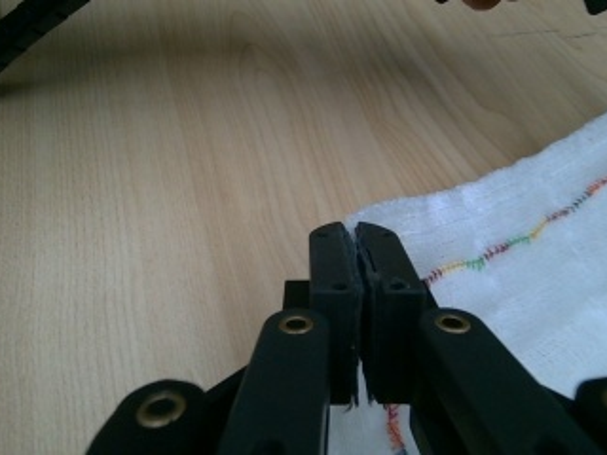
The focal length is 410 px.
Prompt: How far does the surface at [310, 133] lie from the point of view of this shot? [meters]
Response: 0.203

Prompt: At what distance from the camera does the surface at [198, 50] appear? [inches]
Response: 8.8

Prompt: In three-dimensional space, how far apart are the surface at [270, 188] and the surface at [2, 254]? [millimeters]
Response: 103

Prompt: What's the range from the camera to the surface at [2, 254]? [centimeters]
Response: 15.2

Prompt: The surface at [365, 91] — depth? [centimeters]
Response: 22.5

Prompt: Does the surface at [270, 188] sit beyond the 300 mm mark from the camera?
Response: no

